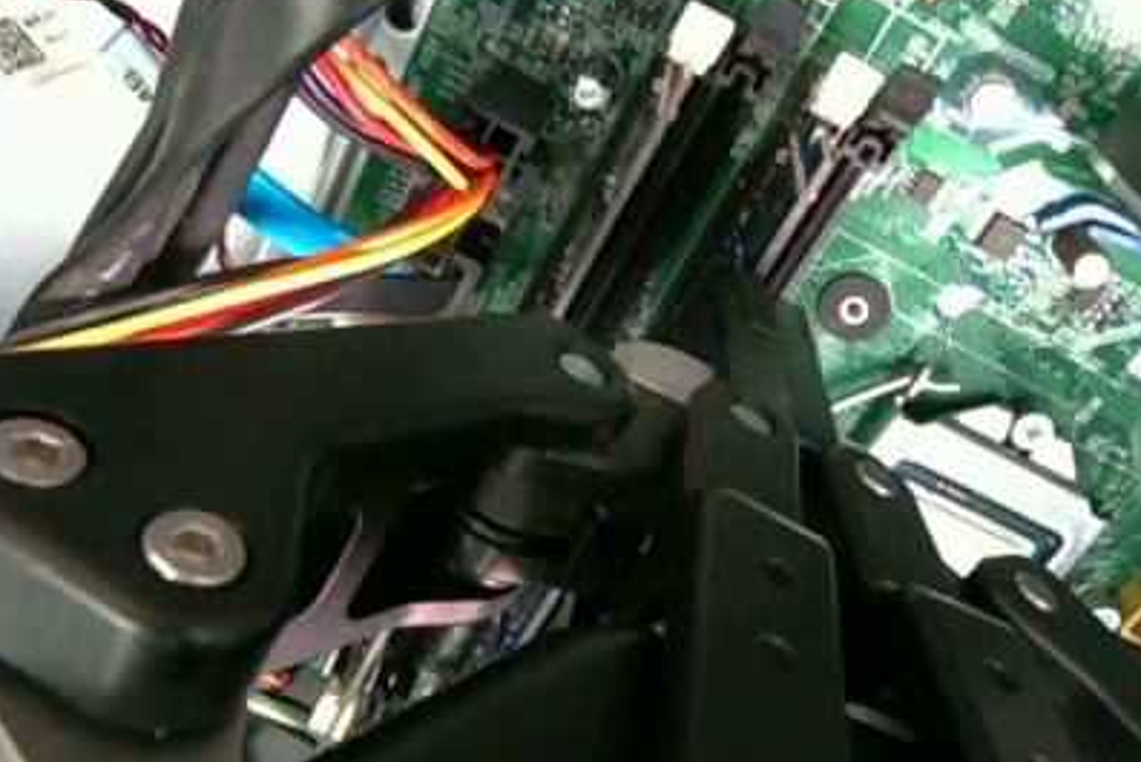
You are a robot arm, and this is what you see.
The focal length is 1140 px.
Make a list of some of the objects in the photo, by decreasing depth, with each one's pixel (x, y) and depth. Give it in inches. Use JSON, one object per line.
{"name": "black RAM slot", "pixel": [906, 96], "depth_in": 6.0}
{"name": "blue plastic part", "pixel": [297, 228], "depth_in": 5.7}

